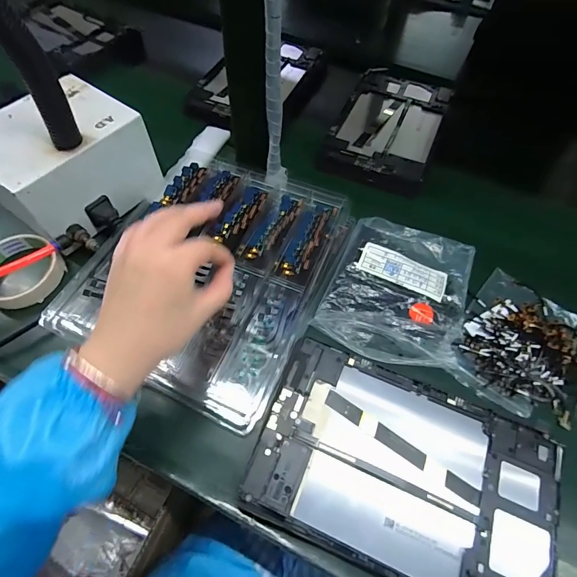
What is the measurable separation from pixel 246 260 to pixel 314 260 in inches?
2.90

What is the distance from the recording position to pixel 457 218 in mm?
610

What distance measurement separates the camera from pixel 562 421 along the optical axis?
343mm

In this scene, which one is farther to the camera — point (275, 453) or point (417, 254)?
point (417, 254)

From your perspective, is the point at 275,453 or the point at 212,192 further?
the point at 212,192

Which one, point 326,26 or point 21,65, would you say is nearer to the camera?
point 21,65

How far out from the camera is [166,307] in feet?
0.783

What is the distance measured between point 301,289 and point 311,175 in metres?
0.240

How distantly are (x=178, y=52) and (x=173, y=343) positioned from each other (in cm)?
144.8

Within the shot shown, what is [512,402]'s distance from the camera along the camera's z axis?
35.2 cm

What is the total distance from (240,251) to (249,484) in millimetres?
224

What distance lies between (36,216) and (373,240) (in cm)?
36.0

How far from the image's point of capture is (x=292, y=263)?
39.5 centimetres

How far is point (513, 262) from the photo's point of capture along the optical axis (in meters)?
0.550

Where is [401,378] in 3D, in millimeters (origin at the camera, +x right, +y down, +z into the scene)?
(105, 83, 338)

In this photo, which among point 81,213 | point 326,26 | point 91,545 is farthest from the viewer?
point 326,26

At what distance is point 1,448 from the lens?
0.683 feet

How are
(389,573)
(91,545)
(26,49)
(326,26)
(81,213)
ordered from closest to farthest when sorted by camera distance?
1. (389,573)
2. (26,49)
3. (81,213)
4. (91,545)
5. (326,26)

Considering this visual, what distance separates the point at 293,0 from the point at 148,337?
0.981m

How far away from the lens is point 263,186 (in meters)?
0.450

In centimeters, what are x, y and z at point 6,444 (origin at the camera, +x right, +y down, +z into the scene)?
(-16.2, 8.9, 20.9)

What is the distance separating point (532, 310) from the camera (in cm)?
40.3

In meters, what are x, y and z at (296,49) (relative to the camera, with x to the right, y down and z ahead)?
(0.014, -0.423, 0.644)
